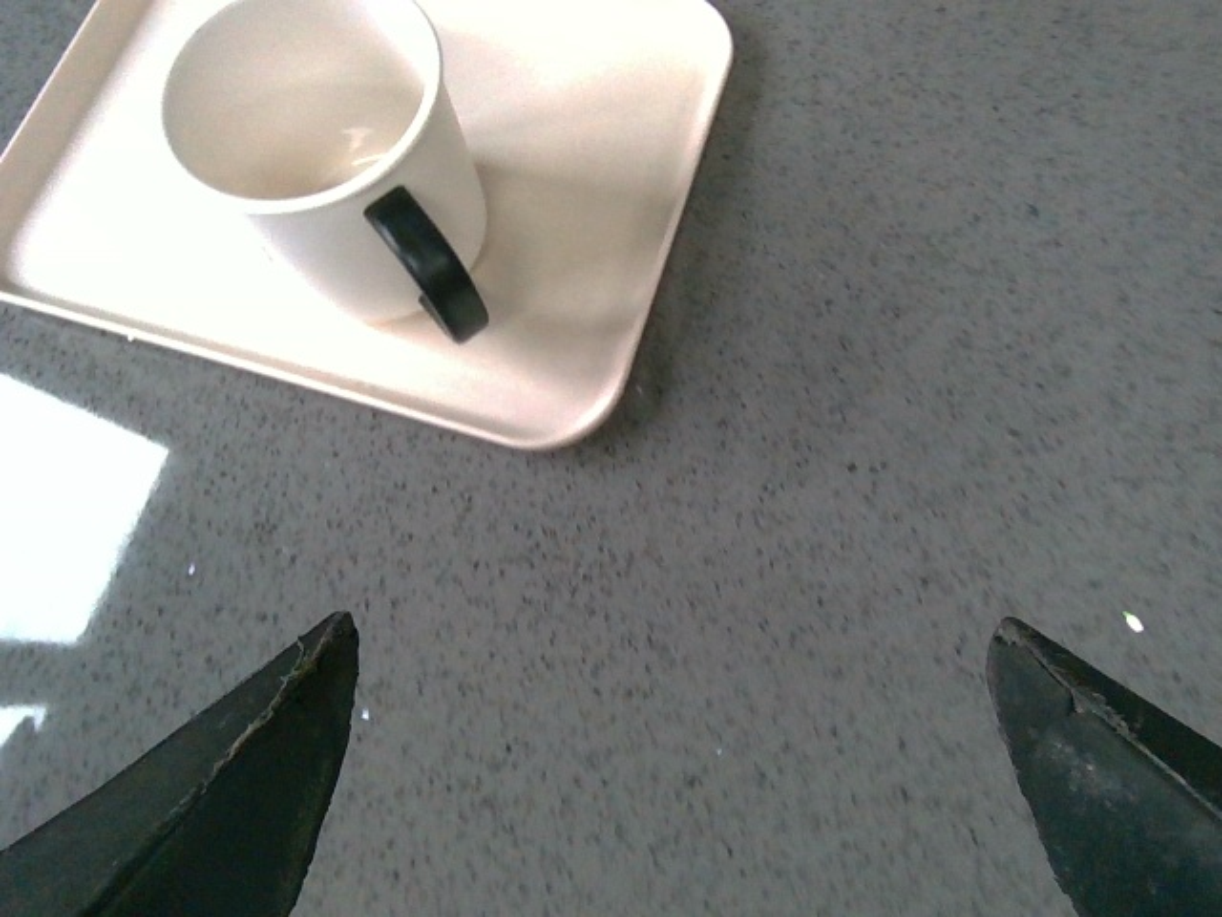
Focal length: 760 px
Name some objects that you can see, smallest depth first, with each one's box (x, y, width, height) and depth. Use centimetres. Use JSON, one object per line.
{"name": "white mug", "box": [162, 0, 325, 340], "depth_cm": 30.0}
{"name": "white tray", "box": [0, 0, 731, 449], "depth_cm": 33.5}

